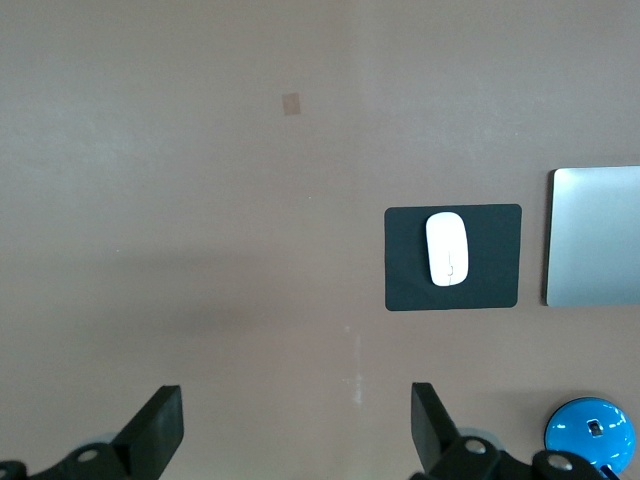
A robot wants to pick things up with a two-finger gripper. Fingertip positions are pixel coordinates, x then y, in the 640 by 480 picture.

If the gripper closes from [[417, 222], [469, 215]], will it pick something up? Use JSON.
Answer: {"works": false, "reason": "off_balance"}

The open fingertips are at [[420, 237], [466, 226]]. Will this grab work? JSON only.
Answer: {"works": true}

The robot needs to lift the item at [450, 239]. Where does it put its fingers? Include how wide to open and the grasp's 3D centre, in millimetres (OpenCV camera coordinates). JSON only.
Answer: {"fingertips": [[419, 252], [471, 244]], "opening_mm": 79, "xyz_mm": [185, 6, 588]}

